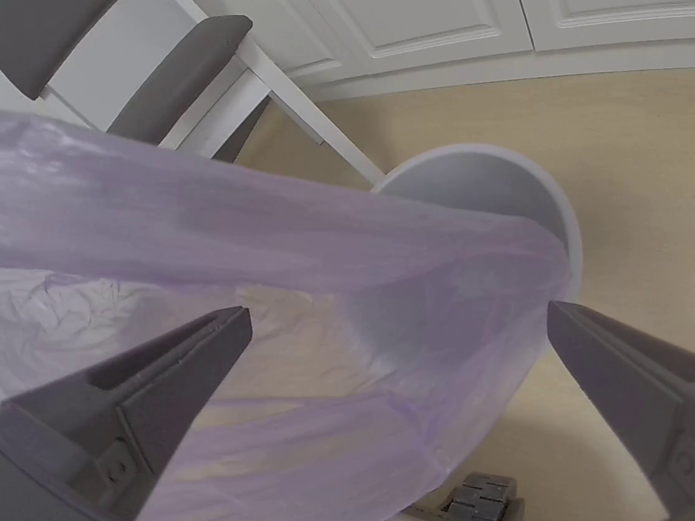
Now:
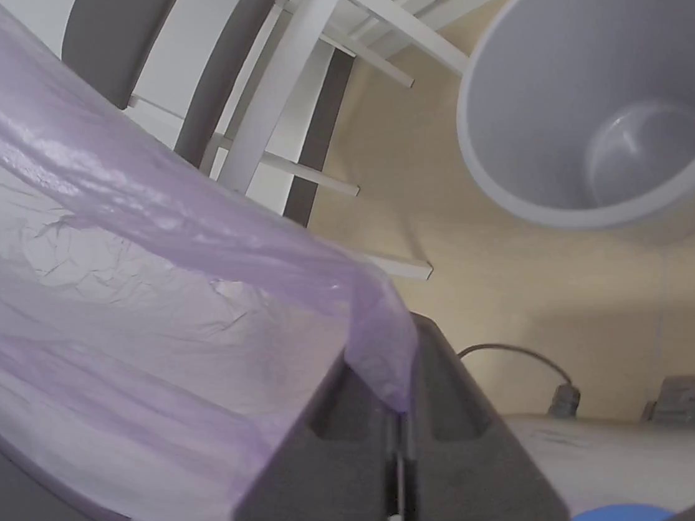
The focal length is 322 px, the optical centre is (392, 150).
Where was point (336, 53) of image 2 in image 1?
hidden
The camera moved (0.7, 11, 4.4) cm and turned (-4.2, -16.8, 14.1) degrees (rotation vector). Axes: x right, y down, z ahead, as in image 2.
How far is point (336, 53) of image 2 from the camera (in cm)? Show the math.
Match in image 1: hidden, so can't triangulate
Depth by eye ≈ 123.5 cm
